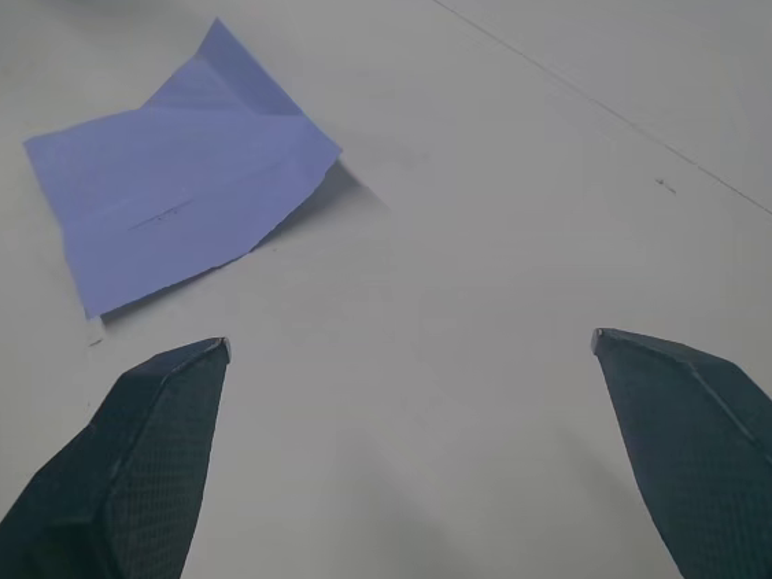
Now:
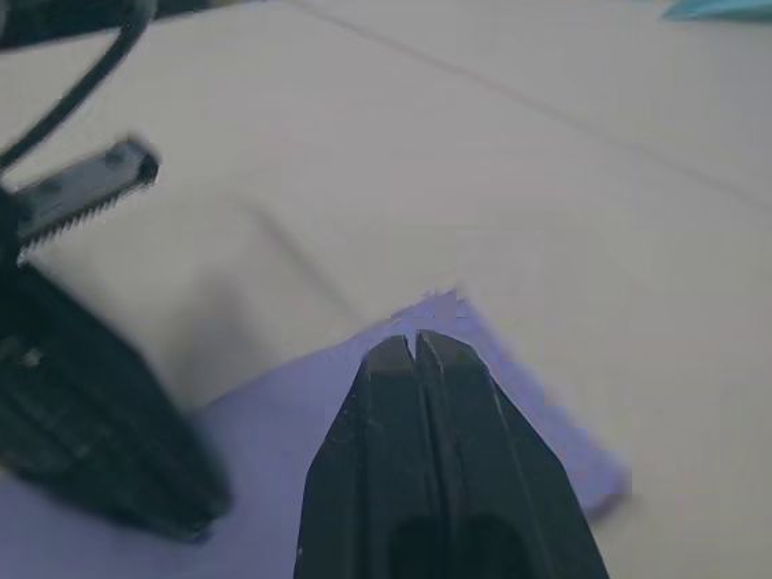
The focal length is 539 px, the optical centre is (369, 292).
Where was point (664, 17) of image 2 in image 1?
out of view
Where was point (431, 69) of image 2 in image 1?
out of view
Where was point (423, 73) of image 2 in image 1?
out of view
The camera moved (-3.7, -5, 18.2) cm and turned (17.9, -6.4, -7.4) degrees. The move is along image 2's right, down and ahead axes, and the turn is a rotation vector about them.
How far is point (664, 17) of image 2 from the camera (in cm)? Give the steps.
Same point in image 1: out of view, so can't triangulate
Depth ≈ 43.5 cm
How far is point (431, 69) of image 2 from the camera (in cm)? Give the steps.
Same point in image 1: out of view, so can't triangulate
Depth ≈ 38.4 cm
